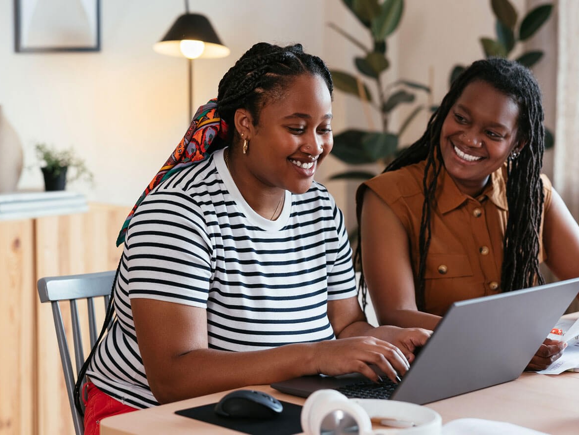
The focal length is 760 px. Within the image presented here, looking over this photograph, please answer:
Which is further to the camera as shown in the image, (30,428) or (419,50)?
(419,50)

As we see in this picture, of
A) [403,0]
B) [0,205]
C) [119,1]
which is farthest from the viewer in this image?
[403,0]

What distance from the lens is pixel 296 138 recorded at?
1.39 metres

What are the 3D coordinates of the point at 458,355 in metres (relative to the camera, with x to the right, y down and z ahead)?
(0.24, 0.20, 1.07)

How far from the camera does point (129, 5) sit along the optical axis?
303 cm

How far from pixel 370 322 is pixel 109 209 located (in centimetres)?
108

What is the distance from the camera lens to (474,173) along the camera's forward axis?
1802 millimetres

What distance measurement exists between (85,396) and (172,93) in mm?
1933

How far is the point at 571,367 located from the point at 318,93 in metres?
0.67

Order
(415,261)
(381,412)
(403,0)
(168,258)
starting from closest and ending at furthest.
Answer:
1. (381,412)
2. (168,258)
3. (415,261)
4. (403,0)

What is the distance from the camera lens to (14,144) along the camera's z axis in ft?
8.16

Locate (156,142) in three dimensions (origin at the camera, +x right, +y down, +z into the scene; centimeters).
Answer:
(-56, -31, 320)

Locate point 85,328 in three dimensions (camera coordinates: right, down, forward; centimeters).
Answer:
(-70, 38, 261)

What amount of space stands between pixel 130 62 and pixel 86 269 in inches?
36.9

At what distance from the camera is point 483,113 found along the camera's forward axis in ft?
5.78

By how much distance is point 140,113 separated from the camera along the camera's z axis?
3.12 meters

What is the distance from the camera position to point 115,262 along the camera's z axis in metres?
2.65

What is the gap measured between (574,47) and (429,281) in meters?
2.05

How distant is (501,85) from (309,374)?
94 centimetres

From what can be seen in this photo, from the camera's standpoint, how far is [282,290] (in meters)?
1.42

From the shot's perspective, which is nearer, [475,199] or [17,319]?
[475,199]

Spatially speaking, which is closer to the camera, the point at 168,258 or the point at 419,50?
the point at 168,258

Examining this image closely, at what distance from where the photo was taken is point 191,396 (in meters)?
1.22
